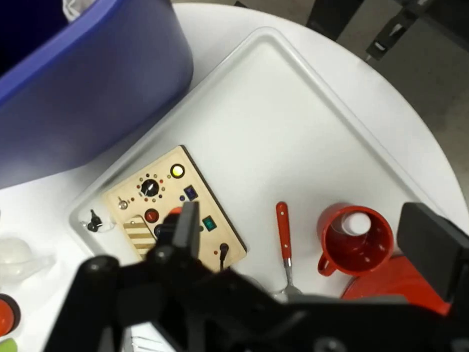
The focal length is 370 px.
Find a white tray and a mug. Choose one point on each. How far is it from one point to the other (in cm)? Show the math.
White tray: at (280, 145), depth ≈ 57.6 cm
Mug: at (353, 253), depth ≈ 53.8 cm
Offset across the image ≈ 19.2 cm
Depth offset = 57.6 - 53.8 = 3.8 cm
Straight-line distance = √(offset across the image² + depth offset²) = √(19.2² + 3.8²) = 19.6 cm
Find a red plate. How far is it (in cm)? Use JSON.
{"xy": [395, 278], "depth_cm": 55.2}
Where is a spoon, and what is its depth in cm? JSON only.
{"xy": [282, 212], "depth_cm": 57.2}
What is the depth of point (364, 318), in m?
0.09
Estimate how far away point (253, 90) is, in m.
0.58
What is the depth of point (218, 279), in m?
0.09
